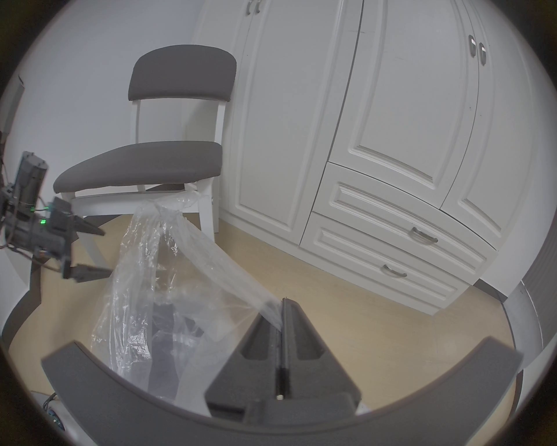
1. If I'm looking through this camera, how far away is pixel (356, 240), in cm?
51.4
2. If I'm looking through this camera, how far away is pixel (183, 161), in cm?
21.5
3. So is pixel (204, 183) further from the camera than 30 cm, would you say?
No
4. Depth-wise, which is further back, pixel (221, 217) or pixel (312, 202)?
pixel (221, 217)
5. Which is farther out, pixel (343, 327) or pixel (352, 271)?
pixel (352, 271)
6. From pixel (356, 240), how far is pixel (312, 202), in cm?
21.3
